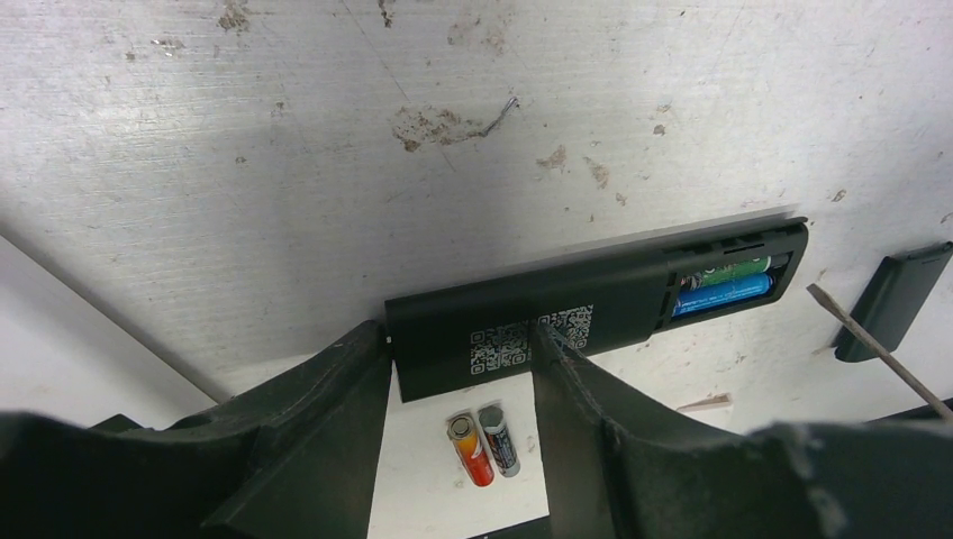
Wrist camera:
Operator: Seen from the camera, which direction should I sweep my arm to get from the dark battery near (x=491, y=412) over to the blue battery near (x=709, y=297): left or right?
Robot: Right
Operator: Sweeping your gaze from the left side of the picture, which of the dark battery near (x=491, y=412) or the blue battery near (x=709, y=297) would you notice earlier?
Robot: The dark battery
